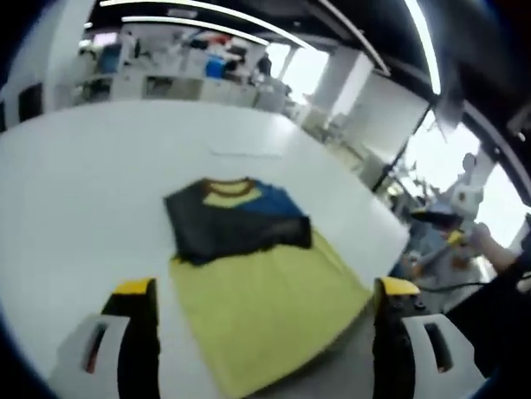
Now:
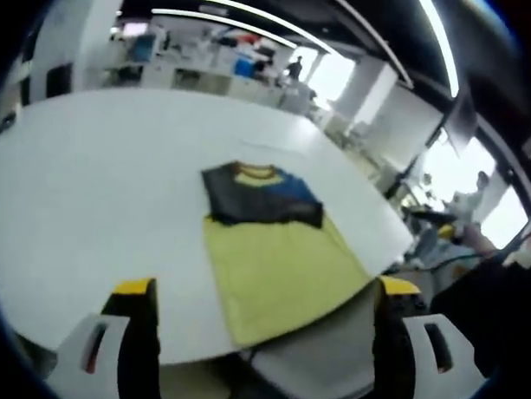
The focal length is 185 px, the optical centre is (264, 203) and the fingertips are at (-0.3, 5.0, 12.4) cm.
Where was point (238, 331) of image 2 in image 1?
[227, 384]
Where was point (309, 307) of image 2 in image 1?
[305, 346]
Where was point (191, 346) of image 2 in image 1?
out of view
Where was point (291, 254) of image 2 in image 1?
[278, 288]
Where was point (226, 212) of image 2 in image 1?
[195, 249]
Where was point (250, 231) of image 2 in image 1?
[227, 266]
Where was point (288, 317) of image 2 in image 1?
[282, 361]
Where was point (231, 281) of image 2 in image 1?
[211, 333]
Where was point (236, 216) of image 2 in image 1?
[208, 253]
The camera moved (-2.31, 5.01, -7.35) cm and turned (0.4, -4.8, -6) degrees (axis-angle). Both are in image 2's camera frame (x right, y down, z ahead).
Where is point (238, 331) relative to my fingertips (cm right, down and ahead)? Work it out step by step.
In image 1: (227, 384)
Lens distortion: too large to triangulate
Depth by eye ≈ 23.1 cm
Right of the camera ≈ -3.9 cm
Down from the camera ≈ 19.6 cm
Offset = (right, down, depth) − fingertips = (-3.9, 19.6, 23.1) − (-0.3, 5.0, 12.4) = (-3.6, 14.6, 10.7) cm
Between the fingers? no
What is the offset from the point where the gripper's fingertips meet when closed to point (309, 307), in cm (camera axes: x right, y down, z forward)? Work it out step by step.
In image 1: (305, 346)
Lens distortion: too large to triangulate
Depth by eye ≈ 30.3 cm
Right of the camera ≈ 8.7 cm
Down from the camera ≈ 19.8 cm
Offset = (right, down, depth) − fingertips = (8.7, 19.8, 30.3) − (-0.3, 5.0, 12.4) = (9.0, 14.8, 17.9) cm
Between the fingers? no
